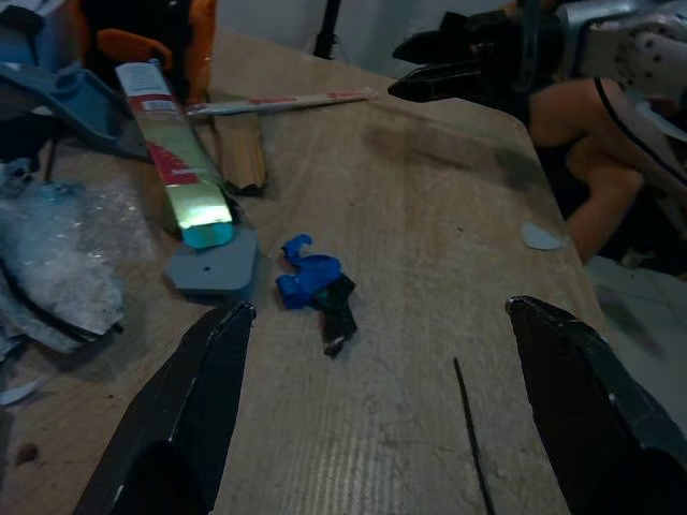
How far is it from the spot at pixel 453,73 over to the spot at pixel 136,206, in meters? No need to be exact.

I'd say 0.25 m.

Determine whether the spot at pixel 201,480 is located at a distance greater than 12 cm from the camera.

no

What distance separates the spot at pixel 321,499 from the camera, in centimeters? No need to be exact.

Depth: 17 cm.

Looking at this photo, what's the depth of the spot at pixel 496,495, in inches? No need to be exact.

Somewhere near 7 in.

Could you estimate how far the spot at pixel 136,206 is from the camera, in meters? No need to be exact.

About 0.26 m.

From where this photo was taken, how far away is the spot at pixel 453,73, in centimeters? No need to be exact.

Depth: 33 cm.

